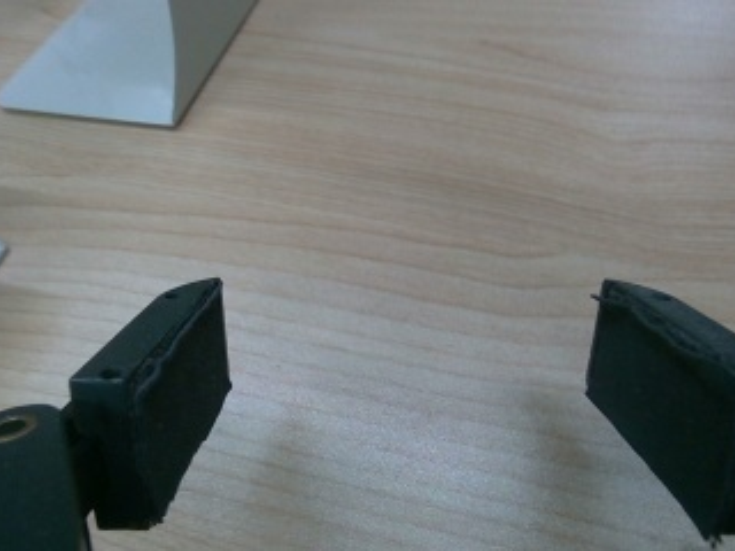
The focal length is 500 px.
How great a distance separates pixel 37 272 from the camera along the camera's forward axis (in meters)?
0.151

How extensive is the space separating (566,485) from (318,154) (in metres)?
0.119

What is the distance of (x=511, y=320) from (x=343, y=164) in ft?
0.241

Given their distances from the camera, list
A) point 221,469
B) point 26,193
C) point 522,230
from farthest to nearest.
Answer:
point 26,193
point 522,230
point 221,469

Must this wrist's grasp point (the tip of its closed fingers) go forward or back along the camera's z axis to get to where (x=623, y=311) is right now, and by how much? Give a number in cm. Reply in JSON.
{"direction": "back", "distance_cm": 3.1}

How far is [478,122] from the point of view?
0.549 ft

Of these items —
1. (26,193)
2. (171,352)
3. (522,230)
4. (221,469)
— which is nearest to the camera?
(171,352)

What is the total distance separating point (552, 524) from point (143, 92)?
19.2cm

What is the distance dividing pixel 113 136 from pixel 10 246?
52mm

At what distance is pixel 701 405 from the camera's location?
0.220 feet

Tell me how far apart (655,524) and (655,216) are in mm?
82

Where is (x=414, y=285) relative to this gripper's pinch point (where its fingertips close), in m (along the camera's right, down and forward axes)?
(0.005, -0.004, 0.026)

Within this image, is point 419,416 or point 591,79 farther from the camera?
point 591,79

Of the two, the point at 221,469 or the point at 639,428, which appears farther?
the point at 221,469

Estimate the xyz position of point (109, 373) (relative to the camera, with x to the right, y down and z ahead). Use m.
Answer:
(-0.033, 0.012, 0.063)

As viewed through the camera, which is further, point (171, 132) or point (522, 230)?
point (171, 132)

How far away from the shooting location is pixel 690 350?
69 mm

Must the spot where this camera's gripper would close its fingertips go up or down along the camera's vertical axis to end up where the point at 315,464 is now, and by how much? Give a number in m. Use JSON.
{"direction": "down", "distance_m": 0.038}

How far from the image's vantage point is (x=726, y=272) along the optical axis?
0.133m

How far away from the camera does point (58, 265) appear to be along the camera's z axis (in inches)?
5.98

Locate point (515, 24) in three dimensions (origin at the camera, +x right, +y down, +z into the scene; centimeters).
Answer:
(5.8, -9.8, 19.3)

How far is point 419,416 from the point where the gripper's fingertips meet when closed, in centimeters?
2.9

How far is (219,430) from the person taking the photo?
122 mm

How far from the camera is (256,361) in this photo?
5.15 inches

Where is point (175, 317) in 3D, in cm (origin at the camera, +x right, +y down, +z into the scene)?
(-3.0, 0.7, 7.8)

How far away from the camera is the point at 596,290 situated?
0.133m

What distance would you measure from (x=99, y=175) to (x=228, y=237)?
5.7cm
